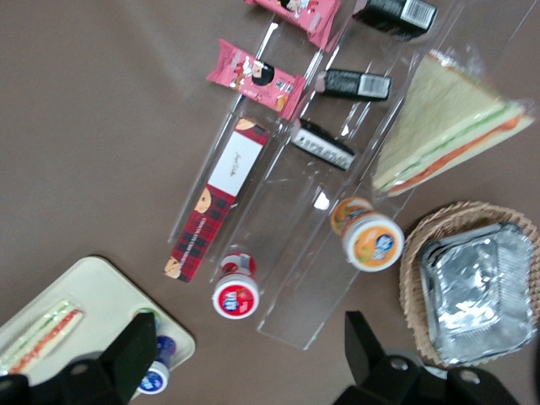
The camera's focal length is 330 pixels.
Question: Say how far the tool tip is from the sandwich near (452, 117).
Answer: 0.245 m

